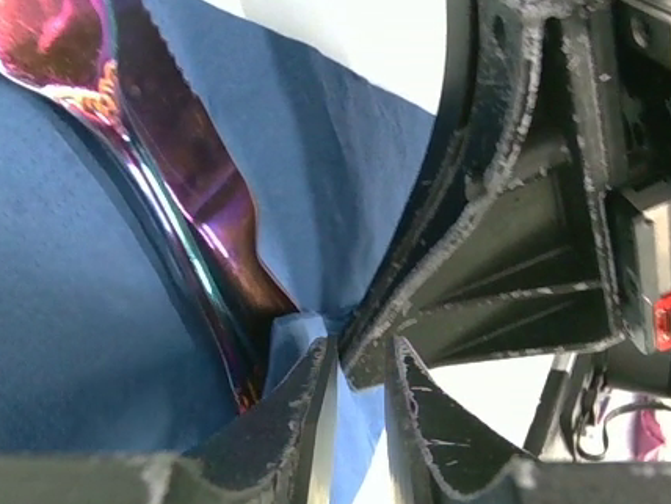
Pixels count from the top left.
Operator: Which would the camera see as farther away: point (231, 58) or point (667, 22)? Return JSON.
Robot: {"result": "point (231, 58)"}
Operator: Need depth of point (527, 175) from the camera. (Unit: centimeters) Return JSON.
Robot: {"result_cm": 14.5}
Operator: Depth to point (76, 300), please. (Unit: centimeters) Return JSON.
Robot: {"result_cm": 11.7}
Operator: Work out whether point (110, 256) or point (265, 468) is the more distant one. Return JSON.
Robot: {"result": "point (110, 256)"}
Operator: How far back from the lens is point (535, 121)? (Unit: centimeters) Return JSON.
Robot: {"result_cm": 13.7}
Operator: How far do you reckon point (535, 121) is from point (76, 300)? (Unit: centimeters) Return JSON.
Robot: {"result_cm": 10.4}
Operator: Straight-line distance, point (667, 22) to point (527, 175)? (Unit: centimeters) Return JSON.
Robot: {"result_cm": 4.6}
